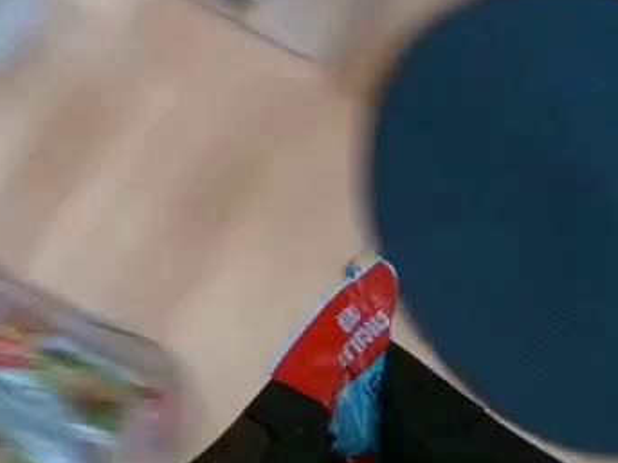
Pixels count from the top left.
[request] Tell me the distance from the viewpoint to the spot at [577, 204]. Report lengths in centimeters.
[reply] 45.3
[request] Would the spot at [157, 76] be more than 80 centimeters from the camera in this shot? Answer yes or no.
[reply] No
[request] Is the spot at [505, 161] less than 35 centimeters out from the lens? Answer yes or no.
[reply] No
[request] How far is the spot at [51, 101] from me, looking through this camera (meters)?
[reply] 0.374
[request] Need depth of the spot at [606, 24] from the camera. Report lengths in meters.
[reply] 0.520
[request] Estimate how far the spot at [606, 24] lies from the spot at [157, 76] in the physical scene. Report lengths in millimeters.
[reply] 380
